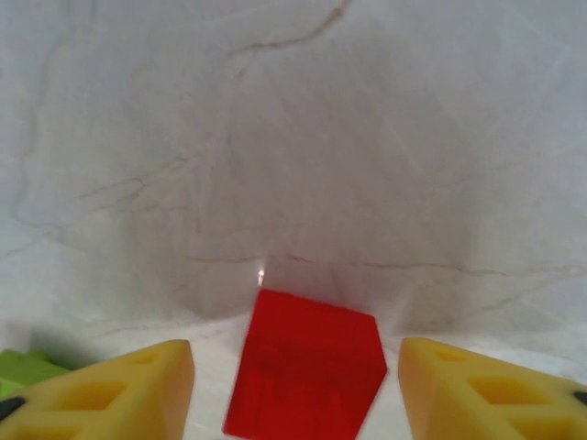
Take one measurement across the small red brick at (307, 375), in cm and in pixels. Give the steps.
Physical size ~ 3.1 cm
Edges: (241, 360), (376, 392)
Size in the image = sqrt((376 - 241)**2 + (392 - 360)**2) = 139 px
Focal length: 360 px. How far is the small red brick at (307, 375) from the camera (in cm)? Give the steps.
Depth = focal length * physical size / size in the image = 360 * 3.1 / 139 = 8.0 cm
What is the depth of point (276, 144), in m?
0.085
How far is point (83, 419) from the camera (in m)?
0.057
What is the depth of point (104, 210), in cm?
9.4
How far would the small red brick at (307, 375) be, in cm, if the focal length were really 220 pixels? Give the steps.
Depth = focal length * physical size / size in the image = 220 * 3.1 / 139 = 4.9 cm
